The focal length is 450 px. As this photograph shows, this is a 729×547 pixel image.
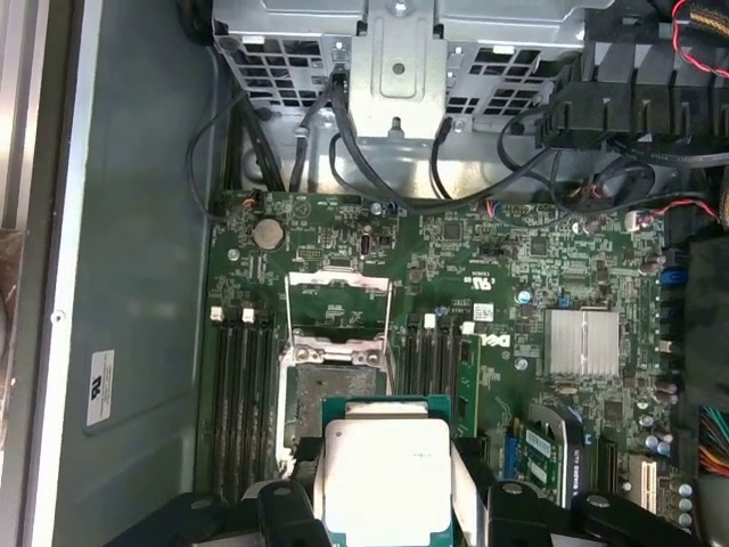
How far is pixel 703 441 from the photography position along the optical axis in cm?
27.3

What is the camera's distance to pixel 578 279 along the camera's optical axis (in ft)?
0.983

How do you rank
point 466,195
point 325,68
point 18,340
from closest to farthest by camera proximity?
point 18,340 < point 325,68 < point 466,195

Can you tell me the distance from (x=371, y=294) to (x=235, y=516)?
8.08 inches

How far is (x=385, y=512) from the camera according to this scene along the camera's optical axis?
0.504 ft

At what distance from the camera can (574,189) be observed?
1.032 ft

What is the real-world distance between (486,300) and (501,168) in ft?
0.316

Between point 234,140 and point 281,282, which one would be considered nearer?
point 281,282

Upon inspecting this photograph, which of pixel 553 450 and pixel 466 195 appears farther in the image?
pixel 466 195

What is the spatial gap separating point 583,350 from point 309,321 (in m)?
0.178

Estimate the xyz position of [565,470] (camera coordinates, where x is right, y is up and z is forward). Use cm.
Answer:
(10.2, -9.6, 22.4)

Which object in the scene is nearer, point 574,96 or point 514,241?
point 574,96

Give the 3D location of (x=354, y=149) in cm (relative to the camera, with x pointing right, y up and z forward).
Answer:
(-0.4, 6.9, 24.3)

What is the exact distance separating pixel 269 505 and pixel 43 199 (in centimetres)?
13.1

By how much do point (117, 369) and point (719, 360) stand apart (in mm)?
309

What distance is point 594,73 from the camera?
0.232 m

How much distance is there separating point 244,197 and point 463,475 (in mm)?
235

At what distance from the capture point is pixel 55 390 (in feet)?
0.501

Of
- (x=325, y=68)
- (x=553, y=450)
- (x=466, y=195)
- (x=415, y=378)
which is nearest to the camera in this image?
(x=553, y=450)

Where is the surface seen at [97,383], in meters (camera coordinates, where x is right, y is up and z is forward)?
(-0.111, -0.044, 0.189)

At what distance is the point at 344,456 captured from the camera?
0.154 metres

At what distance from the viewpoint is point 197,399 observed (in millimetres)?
298

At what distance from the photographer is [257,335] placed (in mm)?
297
